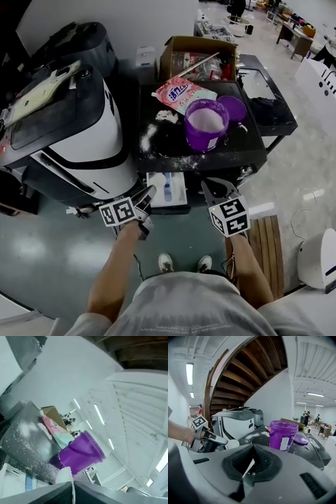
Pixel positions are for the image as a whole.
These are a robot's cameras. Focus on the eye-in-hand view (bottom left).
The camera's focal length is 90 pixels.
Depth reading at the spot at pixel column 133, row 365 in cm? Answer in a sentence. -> Seen from the camera, the spot at pixel column 133, row 365 lies at a depth of 155.5 cm.
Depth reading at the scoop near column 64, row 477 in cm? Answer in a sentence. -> Seen from the camera, the scoop near column 64, row 477 lies at a depth of 11.1 cm.
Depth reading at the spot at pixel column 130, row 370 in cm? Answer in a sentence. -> Seen from the camera, the spot at pixel column 130, row 370 lies at a depth of 157.8 cm.
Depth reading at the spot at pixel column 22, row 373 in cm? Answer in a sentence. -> Seen from the camera, the spot at pixel column 22, row 373 lies at a depth of 81.8 cm.
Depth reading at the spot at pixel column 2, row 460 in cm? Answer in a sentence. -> Seen from the camera, the spot at pixel column 2, row 460 lies at a depth of 11.1 cm.
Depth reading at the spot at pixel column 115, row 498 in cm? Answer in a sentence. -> Seen from the camera, the spot at pixel column 115, row 498 lies at a depth of 5.3 cm.
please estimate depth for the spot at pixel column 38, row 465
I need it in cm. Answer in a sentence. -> The spot at pixel column 38, row 465 appears at a camera distance of 18.0 cm.
